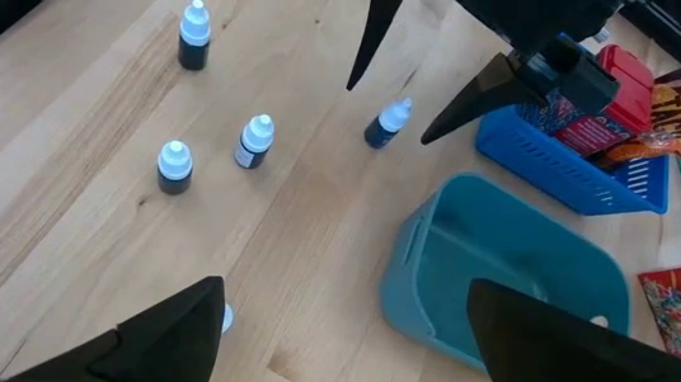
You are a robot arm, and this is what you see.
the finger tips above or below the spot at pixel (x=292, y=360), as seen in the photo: above
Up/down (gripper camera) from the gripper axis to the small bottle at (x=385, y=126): up
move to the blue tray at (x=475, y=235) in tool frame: right: 10.8 cm, then down: 5.6 cm, then forward: 18.2 cm
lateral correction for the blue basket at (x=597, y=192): right
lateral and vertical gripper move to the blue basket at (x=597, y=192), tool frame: right: 21.1 cm, then down: 3.2 cm
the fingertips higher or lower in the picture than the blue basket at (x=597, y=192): lower
